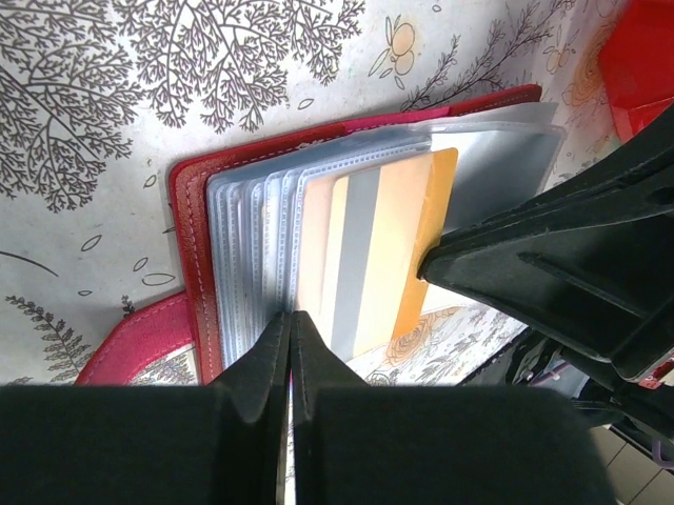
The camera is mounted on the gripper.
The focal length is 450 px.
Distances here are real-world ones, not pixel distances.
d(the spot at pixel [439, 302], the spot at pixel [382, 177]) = 3 in
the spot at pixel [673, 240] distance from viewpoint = 6 in
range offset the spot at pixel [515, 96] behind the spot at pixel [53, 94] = 4 in
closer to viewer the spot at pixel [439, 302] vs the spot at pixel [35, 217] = the spot at pixel [35, 217]
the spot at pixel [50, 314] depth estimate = 4 in
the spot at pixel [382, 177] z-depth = 6 in
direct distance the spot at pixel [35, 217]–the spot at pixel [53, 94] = 1 in
